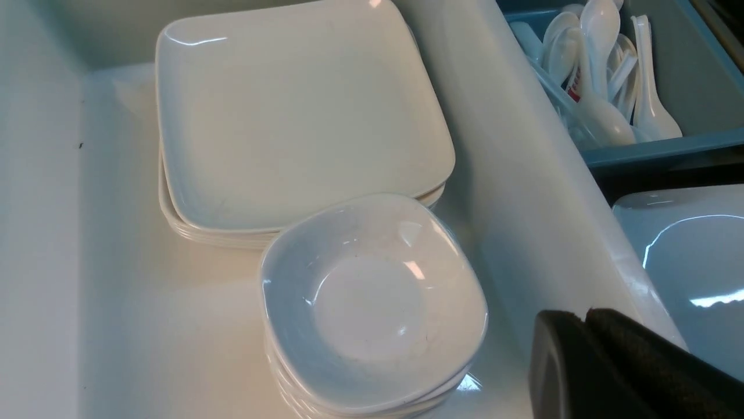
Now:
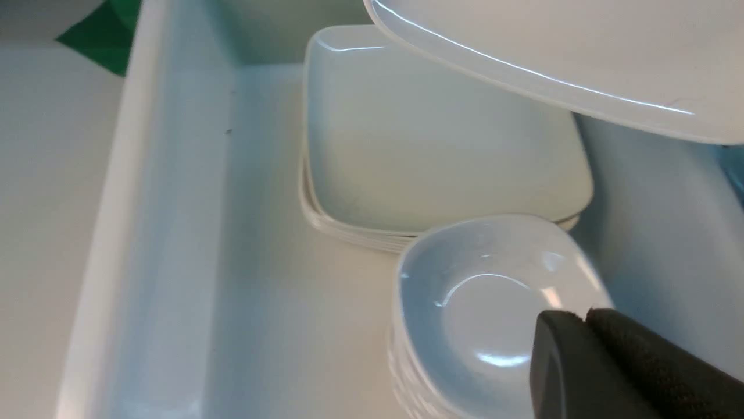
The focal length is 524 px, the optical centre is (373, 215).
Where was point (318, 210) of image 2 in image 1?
[181, 219]
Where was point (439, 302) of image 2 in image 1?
[308, 298]
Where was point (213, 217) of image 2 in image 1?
[69, 241]
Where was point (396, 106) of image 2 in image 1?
[254, 98]
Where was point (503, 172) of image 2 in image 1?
[370, 152]
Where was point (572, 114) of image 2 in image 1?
[431, 85]
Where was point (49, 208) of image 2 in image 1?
out of view
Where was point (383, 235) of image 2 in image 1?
[255, 234]
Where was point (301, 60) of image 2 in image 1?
[152, 59]
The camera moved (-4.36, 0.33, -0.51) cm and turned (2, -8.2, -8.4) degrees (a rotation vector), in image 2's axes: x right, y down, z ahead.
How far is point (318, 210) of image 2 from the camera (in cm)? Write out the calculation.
Match in image 1: (181, 219)
Lens distortion: small
Without the rotation = (181, 219) rotated by (-2, 8.2, 8.4) degrees = (262, 215)
Parallax in x = 262 - 318 = -56 px
Pixels from centre = 262 - 373 = -111 px
Depth = (focal length * move right - pixels from centre * move ahead) / parallax = (524 * (-4.36) - (-111) * (-0.51)) / (-56) = (-2284.64 - 56.61) / (-56) = -2341.25 / (-56) = 41.8 cm
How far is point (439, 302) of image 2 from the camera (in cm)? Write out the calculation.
Match in image 1: (308, 298)
Lens distortion: small
Without the rotation = (308, 298) rotated by (-2, 8.2, 8.4) degrees = (370, 311)
Parallax in x = 370 - 439 = -69 px
Pixels from centre = 370 - 373 = -3 px
Depth = (focal length * move right - pixels from centre * move ahead) / parallax = (524 * (-4.36) - (-3) * (-0.51)) / (-69) = (-2284.64 - 1.53) / (-69) = -2286.17 / (-69) = 33.1 cm
